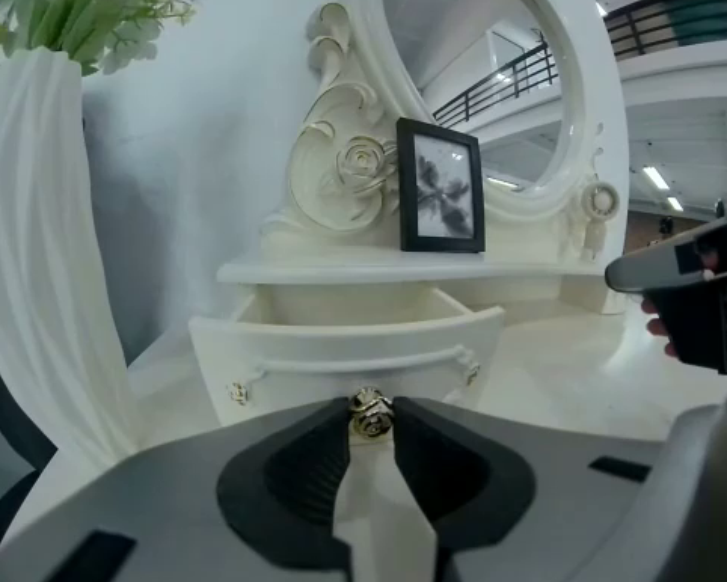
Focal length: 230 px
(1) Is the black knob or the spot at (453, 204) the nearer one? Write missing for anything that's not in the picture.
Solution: missing
(2) Is the camera more than 40 cm away from the spot at (465, 172)? (Y/N)
Solution: N
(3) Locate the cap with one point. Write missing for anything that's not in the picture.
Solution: missing
